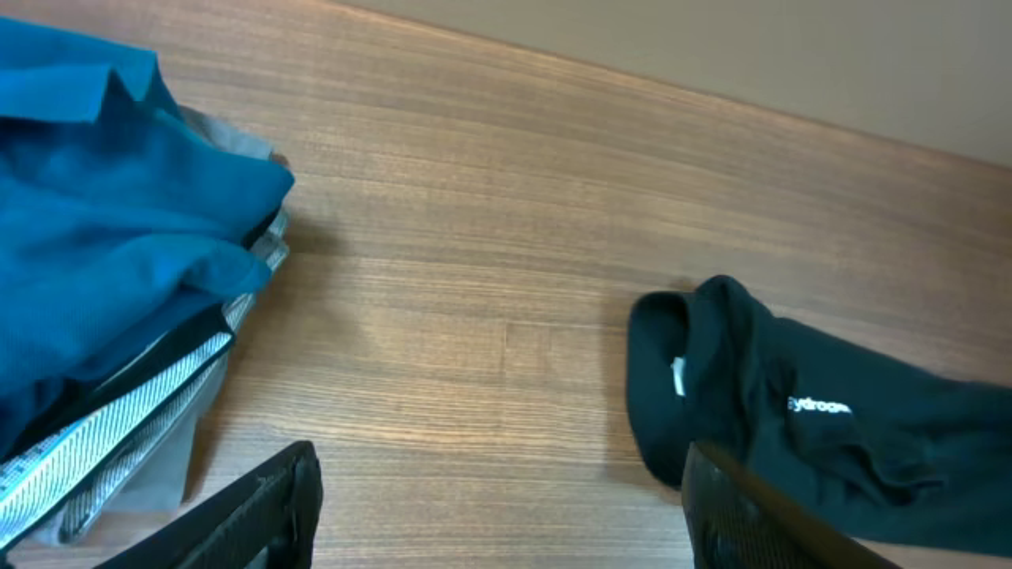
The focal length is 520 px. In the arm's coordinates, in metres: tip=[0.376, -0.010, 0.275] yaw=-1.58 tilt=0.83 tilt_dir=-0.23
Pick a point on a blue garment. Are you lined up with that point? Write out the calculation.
Blue garment: pixel (132, 204)
Where the gripper would land, going straight down: (407, 470)
Offset right in the image ≈ -0.145 m
Offset up in the image ≈ 0.115 m
Image right, in the arm's axes = (cos(yaw), sin(yaw)) = (cos(-1.58), sin(-1.58)) = (-0.009, -1.000)
Image up, in the arm's axes = (-sin(yaw), cos(yaw)) = (1.000, -0.009)
Move = offset right × image right + offset up × image up = -0.145 × (-0.009, -1.000) + 0.115 × (1.000, -0.009) = (0.116, 0.144) m
New position = tip + move = (0.376, -0.010) + (0.116, 0.144) = (0.492, 0.134) m
Length of the move = √(0.116² + 0.144²) = 0.185 m
Lined up (within 0.02 m)? 0.185 ≥ 0.02, so no
